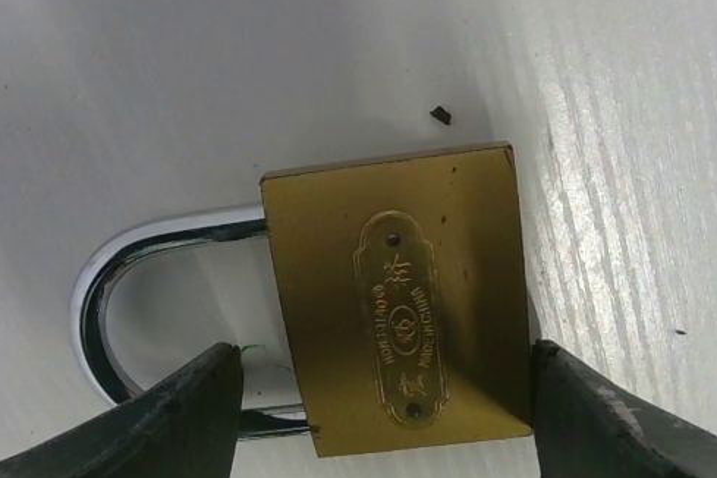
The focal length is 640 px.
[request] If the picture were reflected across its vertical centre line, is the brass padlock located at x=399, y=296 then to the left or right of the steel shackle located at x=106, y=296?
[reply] Left
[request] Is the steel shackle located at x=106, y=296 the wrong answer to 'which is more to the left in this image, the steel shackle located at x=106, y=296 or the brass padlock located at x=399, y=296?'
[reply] No
